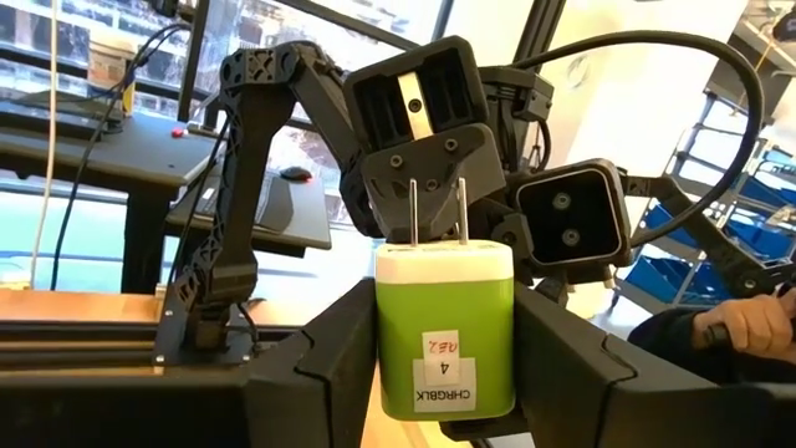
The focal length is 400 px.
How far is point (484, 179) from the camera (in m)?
0.169
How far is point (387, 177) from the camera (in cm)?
17.6
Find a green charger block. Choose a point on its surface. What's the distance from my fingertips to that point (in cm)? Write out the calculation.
Where the fingertips would meet: at (439, 298), depth ≈ 11.0 cm
Green charger block: at (445, 279), depth ≈ 8.9 cm
Ahead = object depth - fingertip depth = 8.9 - 11.0 = -2.1 cm
Right of the fingertips ≈ 0.0 cm
Down from the fingertips ≈ -0.8 cm
Total distance = √(ahead² + right² + down²) = √((-2.1)² + 0.0² + (-0.8)²) = 2.2 cm
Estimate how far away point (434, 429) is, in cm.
57.3
